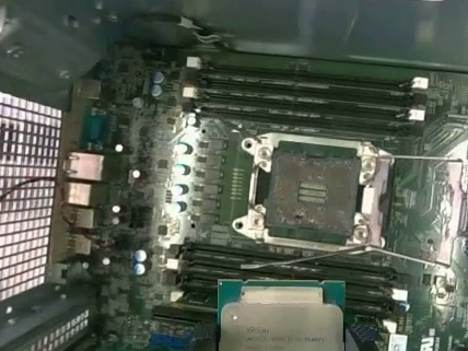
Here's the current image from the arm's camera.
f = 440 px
Would a 2 inches gap between the fingers be wide enough for the cpu socket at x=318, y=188? True or false?
False
right or left: to end up in the horizontal centre of the frame, which way does the cpu socket move?
Left
To place the cpu socket at the motherboard at x=221, y=164, which direction across the image would it travel, left or right?
Left
